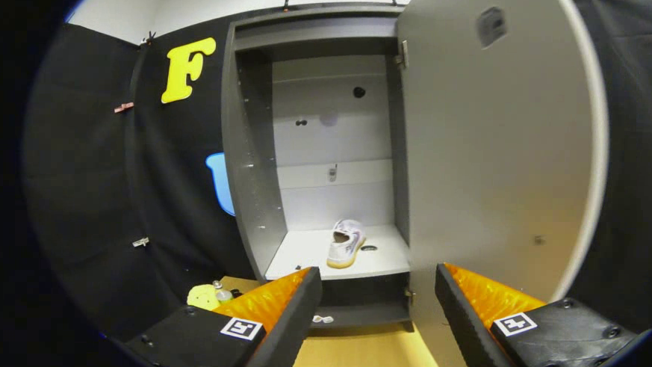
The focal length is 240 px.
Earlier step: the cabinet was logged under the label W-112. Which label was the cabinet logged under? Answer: The cabinet was logged under the label W-112.
Judging by depth only, is the shoe cabinet at (254, 171) nearer to the viewer than point (333, 179)? Answer: Yes.
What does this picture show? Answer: It shows a gripper facing an open grey cabinet that has a single pale shoe on its shelf.
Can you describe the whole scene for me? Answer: A tall grey cabinet stands open, with a pale shoe resting on a white shelf inside it. Black fabric hangs around it, with a yellow letter F and a blue letter shape on the left. Two gripper fingers with orange inner surfaces and black-and-white markers reach in from the bottom of the view.
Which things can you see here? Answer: I can see an open grey cabinet, a pale shoe, a yellow letter F, a blue letter shape, black fabric and a gripper with orange pads.
